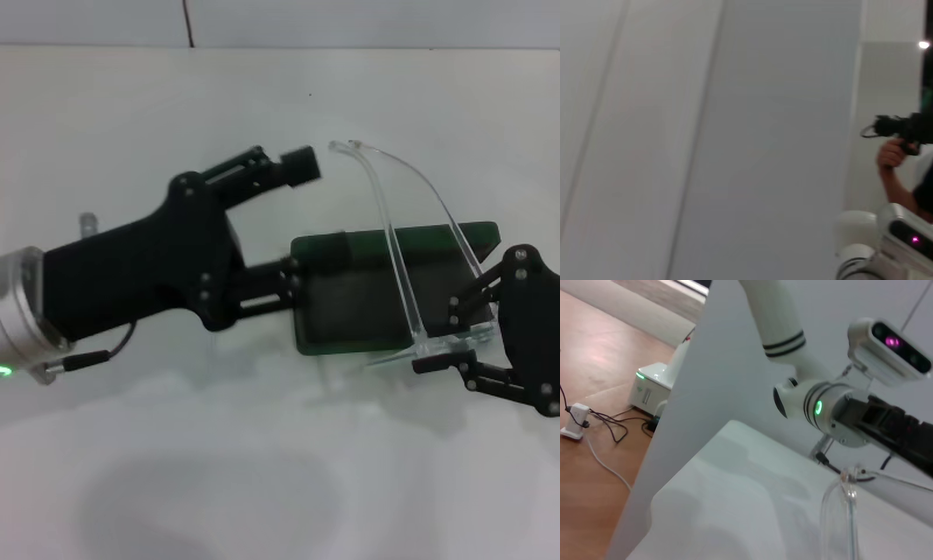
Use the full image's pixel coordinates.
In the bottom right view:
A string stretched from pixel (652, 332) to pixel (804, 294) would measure 402.3 cm.
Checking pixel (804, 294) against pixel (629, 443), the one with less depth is pixel (804, 294).
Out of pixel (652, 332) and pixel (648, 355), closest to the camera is pixel (648, 355).
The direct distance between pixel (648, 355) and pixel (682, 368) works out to 282.2 cm.
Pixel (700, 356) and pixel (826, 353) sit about 28.2 cm from each other.
